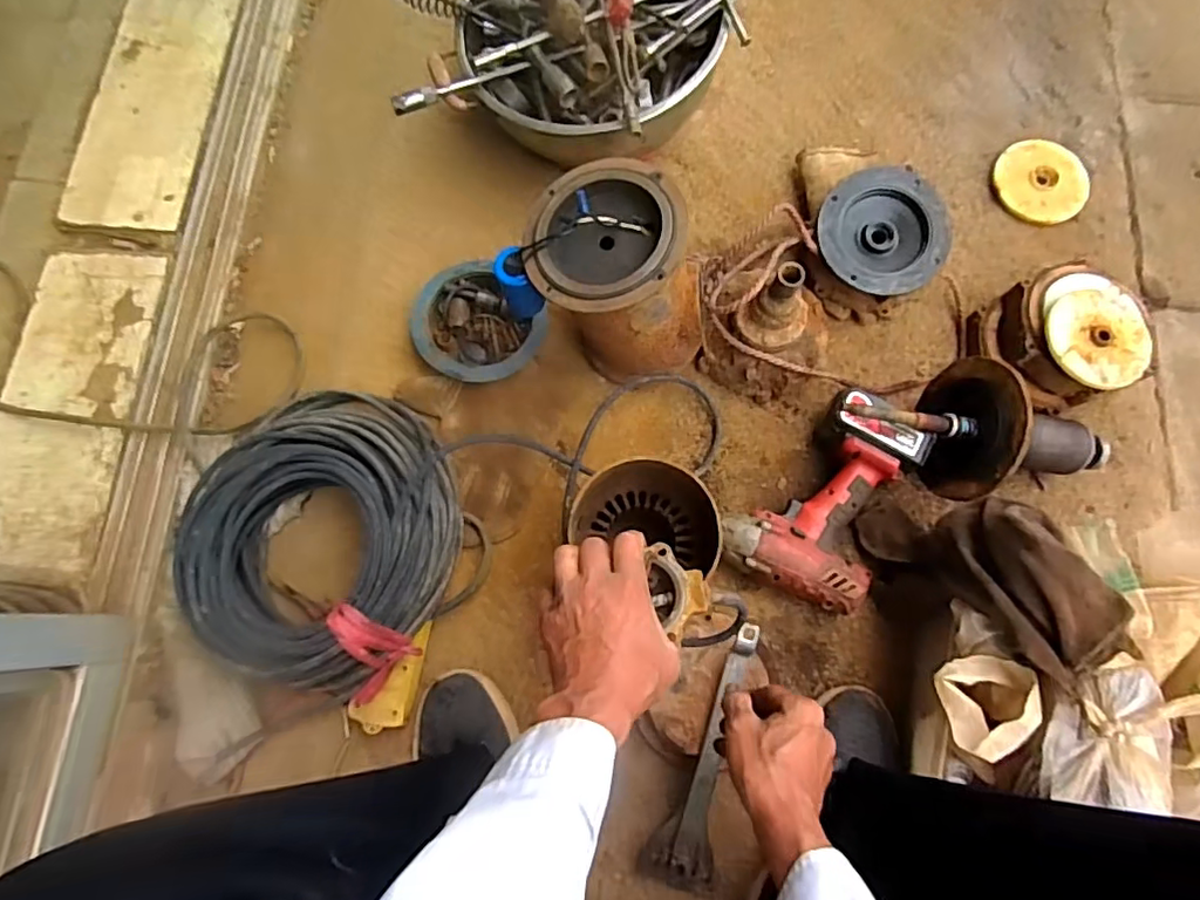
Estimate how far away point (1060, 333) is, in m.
0.71
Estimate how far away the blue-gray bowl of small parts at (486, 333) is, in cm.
77.8
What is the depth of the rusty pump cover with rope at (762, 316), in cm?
73.5
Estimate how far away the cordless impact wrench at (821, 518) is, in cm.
71.5
